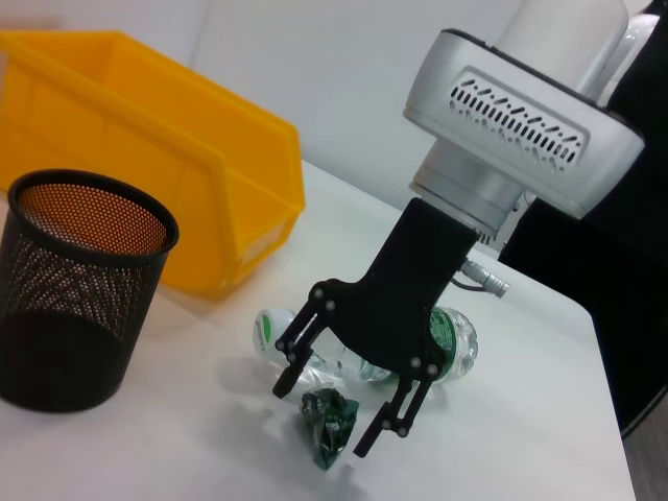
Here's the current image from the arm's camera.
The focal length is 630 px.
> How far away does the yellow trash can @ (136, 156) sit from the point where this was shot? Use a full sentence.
The camera is separated from the yellow trash can @ (136, 156) by 43.0cm.
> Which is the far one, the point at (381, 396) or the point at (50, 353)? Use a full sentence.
Comparing the point at (381, 396) with the point at (50, 353), the object at greater depth is the point at (381, 396).
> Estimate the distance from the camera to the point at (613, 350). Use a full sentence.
The point at (613, 350) lies at roughly 104.1cm from the camera.
